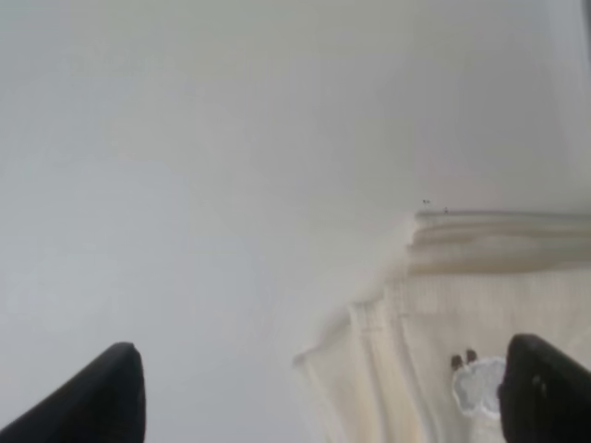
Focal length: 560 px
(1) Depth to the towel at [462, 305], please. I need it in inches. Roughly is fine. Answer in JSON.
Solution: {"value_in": 9}
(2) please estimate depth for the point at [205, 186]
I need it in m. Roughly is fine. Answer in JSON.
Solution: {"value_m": 0.22}
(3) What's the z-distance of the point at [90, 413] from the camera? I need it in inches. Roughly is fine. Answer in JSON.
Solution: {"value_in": 4}
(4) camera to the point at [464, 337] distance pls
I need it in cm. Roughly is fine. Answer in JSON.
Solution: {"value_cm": 22}
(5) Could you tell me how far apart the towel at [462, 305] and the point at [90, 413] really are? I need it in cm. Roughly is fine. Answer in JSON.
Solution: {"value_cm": 16}
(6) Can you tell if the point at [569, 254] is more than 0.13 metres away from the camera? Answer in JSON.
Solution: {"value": true}
